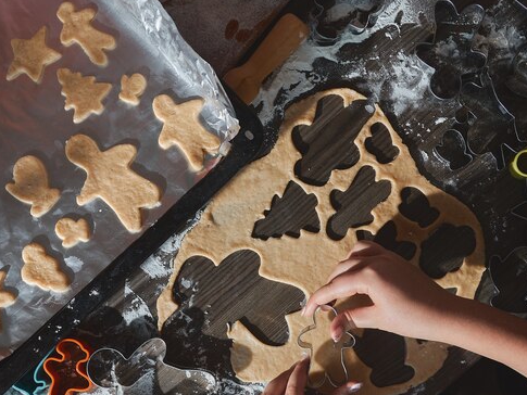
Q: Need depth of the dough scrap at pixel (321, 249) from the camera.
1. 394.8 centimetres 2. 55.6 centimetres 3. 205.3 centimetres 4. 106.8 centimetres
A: 4
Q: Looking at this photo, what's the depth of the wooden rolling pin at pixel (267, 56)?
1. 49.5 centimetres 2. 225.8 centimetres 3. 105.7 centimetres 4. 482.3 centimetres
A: 3
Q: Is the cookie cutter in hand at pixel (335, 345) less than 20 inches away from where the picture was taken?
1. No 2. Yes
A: 1
